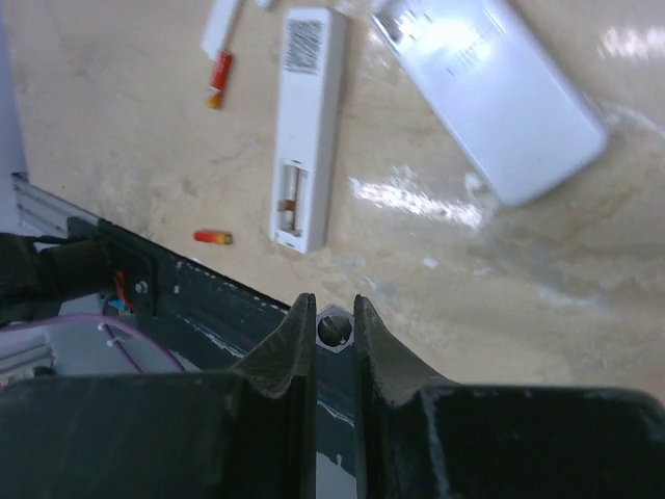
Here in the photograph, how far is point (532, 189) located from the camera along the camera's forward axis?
0.612 ft

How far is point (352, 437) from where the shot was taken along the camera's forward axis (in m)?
0.310

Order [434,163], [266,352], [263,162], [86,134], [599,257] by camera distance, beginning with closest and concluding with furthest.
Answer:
1. [266,352]
2. [599,257]
3. [434,163]
4. [263,162]
5. [86,134]

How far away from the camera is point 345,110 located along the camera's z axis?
25.6 cm

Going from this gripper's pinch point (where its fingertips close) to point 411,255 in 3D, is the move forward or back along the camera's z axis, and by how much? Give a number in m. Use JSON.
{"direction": "forward", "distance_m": 0.103}

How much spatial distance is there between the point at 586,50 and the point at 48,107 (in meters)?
0.590

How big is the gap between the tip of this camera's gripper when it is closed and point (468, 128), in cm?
11.2

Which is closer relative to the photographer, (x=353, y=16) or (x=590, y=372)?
(x=590, y=372)

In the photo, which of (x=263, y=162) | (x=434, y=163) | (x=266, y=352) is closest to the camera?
(x=266, y=352)

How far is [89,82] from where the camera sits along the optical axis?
1.427ft

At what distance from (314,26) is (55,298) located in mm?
368

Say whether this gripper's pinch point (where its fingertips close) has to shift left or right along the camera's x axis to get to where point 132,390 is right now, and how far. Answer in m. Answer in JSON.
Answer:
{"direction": "left", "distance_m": 0.016}

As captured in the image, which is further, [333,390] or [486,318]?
[333,390]

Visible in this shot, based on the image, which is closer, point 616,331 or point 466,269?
point 616,331

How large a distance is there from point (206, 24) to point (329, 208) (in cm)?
17.6

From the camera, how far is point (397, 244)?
25.7 centimetres

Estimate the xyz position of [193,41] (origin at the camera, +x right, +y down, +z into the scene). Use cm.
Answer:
(-11.7, -17.1, 32.3)

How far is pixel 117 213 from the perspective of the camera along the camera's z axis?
0.466 m

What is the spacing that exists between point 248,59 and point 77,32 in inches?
10.47

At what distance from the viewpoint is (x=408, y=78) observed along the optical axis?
0.227m

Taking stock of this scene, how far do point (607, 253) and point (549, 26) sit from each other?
0.107 metres

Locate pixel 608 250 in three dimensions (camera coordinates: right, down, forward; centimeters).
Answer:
(12.5, -0.3, 18.9)

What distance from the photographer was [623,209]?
0.598 ft

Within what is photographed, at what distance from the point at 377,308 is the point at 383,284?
19 millimetres

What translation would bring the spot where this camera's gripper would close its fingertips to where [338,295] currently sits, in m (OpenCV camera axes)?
(0.000, 0.011, 0.147)

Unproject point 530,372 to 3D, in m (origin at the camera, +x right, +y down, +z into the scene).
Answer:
(0.105, 0.065, 0.225)

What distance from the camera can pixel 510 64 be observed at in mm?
179
